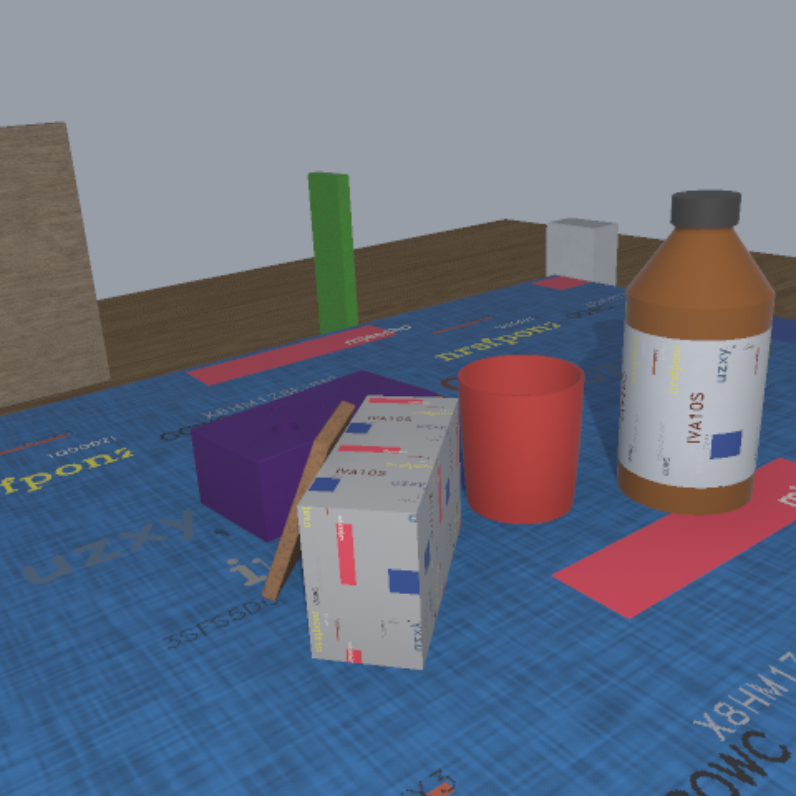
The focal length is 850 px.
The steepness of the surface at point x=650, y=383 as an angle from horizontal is 90°.
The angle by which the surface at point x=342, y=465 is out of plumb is 90°.
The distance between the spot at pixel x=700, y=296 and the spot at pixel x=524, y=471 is 11.3 cm.
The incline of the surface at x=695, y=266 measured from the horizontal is 55°.
